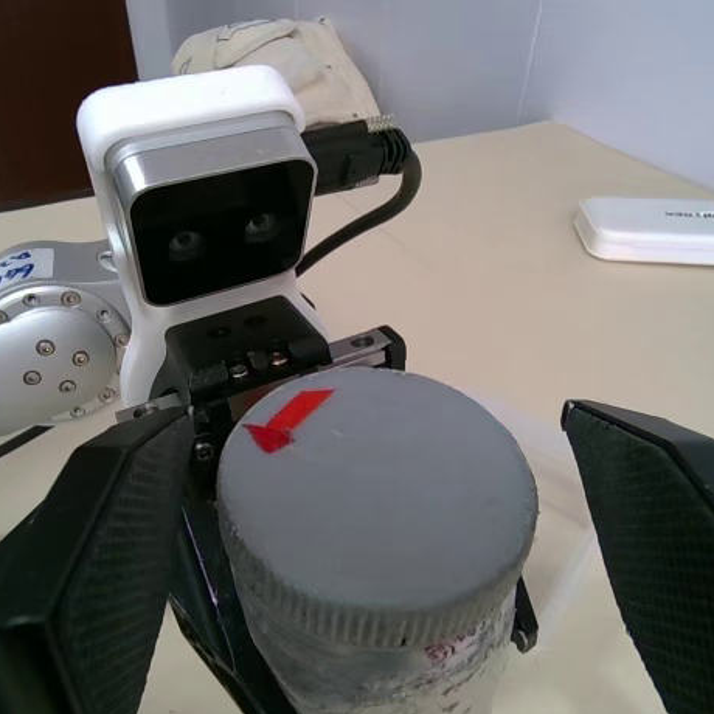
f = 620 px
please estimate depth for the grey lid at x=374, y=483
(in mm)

85 millimetres

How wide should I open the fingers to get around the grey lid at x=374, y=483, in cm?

4.5 centimetres

